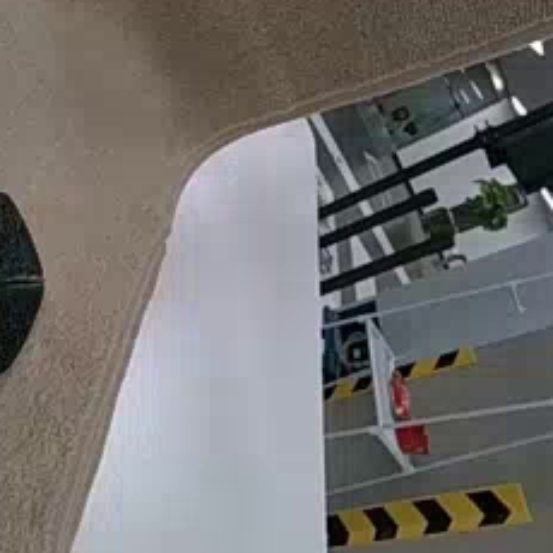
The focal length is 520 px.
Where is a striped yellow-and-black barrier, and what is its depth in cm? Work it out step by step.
Location: (455, 513)
Edges: (425, 497), (431, 535)
Apparent size = √((431 − 425)² + (535 − 497)²) = 38 px
Actual size ≈ 13.1 cm
Depth = focal length × actual size / apparent size = 520 × 13.1 / 38 = 179.3 cm
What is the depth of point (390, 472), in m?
2.015
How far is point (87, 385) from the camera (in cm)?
21.6
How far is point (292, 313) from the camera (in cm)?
46.8
